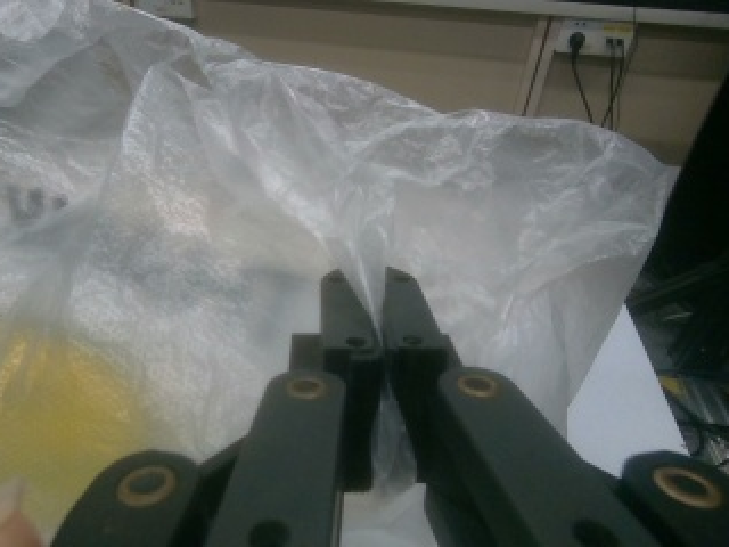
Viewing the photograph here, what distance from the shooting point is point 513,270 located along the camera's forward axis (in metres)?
0.137

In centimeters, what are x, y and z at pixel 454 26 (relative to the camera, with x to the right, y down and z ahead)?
(24.4, -68.0, 138.4)

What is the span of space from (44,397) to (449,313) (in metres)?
0.134

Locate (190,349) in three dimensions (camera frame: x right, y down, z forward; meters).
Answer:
(-0.056, 0.025, 0.155)

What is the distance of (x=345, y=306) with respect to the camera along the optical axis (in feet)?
0.318

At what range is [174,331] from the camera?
15.7 centimetres

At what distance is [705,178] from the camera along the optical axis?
1.116m

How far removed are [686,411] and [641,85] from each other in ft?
2.735

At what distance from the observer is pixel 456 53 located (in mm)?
1429

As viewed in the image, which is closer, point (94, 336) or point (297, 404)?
point (297, 404)

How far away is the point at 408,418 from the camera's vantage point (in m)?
0.081

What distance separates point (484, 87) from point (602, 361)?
1320 millimetres

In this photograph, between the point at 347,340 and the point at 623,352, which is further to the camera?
the point at 623,352

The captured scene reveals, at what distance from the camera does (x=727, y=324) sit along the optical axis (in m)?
1.157

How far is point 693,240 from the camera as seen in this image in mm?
1190

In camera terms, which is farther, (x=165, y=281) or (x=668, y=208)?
(x=668, y=208)

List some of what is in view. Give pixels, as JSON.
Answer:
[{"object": "plastic film", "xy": [374, 283]}]

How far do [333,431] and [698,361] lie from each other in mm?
1420
